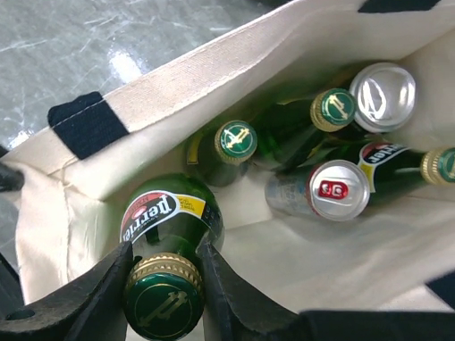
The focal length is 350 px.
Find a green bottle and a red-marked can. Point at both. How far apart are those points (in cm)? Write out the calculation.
Green bottle: pixel (397, 170), depth: about 28.5 cm
Red-marked can: pixel (331, 190), depth: about 29.4 cm
Difference in the image plane: about 5.4 cm
Depth difference = 29.4 - 28.5 = 0.9 cm
Distance = sqrt(difference in the image plane^2 + depth difference^2) = sqrt(5.4^2 + 0.9^2) = 5.5 cm
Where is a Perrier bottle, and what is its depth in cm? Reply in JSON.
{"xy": [172, 212], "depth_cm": 17.1}
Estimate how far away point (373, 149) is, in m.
0.31
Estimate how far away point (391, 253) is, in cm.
25.3
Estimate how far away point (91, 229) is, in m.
0.23
